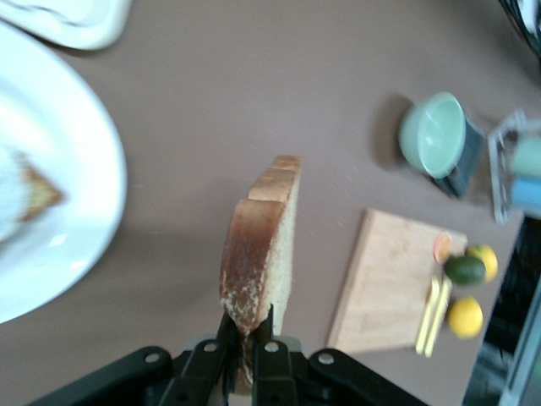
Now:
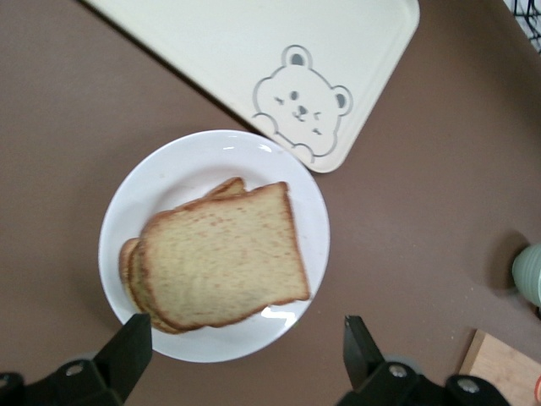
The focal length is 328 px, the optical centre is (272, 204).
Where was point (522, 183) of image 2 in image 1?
[399, 34]
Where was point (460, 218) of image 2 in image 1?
[324, 88]
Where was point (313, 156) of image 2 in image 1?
[67, 26]
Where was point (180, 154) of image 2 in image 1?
out of view
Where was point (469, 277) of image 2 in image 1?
[349, 156]
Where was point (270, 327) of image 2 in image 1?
[65, 270]
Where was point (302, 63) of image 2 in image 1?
out of view
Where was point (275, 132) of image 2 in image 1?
out of view
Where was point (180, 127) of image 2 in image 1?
out of view
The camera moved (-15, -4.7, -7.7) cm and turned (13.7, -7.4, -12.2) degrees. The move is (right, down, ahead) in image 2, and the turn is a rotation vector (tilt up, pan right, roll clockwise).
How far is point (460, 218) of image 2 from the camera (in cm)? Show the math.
Same point in image 1: (324, 88)
Lens distortion: small
Without the rotation = (324, 88) rotated by (-13.7, 7.4, 12.2) degrees = (380, 186)
Disparity in x = 380 - 460 = -80 px
Pixels from centre = 380 - 272 = 108 px
Depth = (focal length * move right - pixels from centre * move ahead) / disparity = (328 * (-15) - 108 * (-7.7)) / (-80) = (-4920 - (-831.6)) / (-80) = -4088.4 / (-80) = 51.1 cm
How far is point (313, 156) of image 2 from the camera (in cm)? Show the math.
Same point in image 1: (67, 26)
Lens distortion: small
Without the rotation = (67, 26) rotated by (-13.7, 7.4, 12.2) degrees = (165, 96)
Disparity in x = 165 - 313 = -148 px
Pixels from centre = 165 - 272 = -107 px
Depth = (focal length * move right - pixels from centre * move ahead) / disparity = (328 * (-15) - (-107) * (-7.7)) / (-148) = (-4920 - 823.9) / (-148) = -5743.9 / (-148) = 38.8 cm
